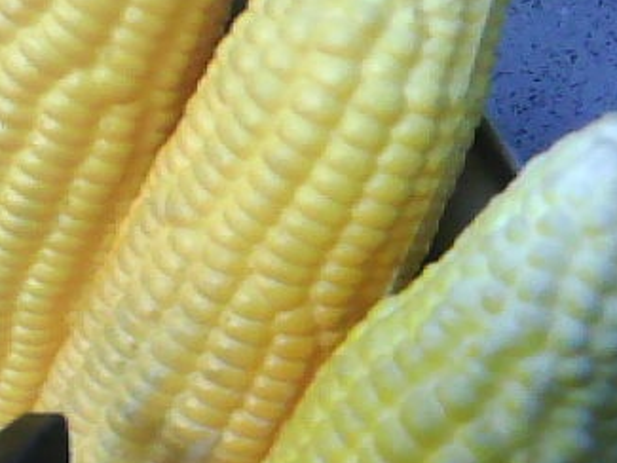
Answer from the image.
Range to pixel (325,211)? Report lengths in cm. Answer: 12.7
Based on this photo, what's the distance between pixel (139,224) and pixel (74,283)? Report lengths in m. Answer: 0.022
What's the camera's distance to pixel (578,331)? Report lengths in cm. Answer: 9.8
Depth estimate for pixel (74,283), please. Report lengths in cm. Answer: 16.0
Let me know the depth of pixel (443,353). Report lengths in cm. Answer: 10.5
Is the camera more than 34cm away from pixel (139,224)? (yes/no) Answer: No
